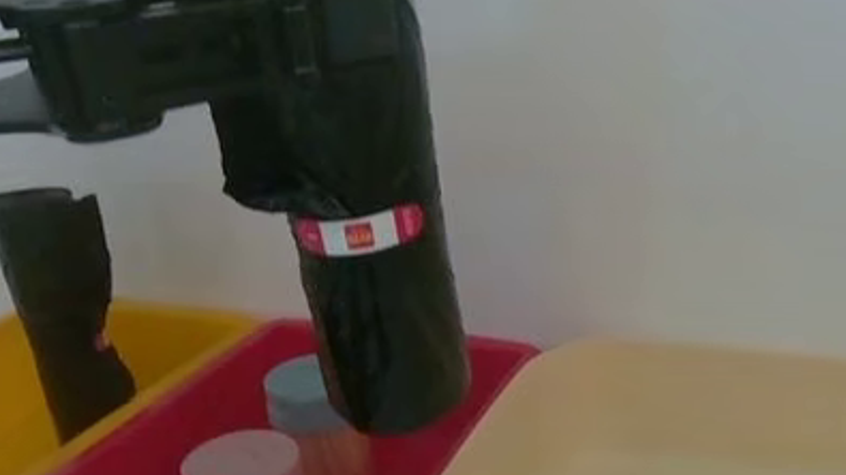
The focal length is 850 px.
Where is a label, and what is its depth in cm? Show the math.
Position in the image: (365, 236)
Opposite edges: (296, 241), (423, 225)
Apparent span = sqrt((423 - 296)**2 + (241 - 225)**2) = 128 px
Physical span ~ 3.6 cm
Depth = focal length * physical span / apparent span = 850 * 3.6 / 128 = 23.9 cm
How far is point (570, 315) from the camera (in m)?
0.51
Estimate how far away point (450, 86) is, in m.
0.46
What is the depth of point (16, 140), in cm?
57.4
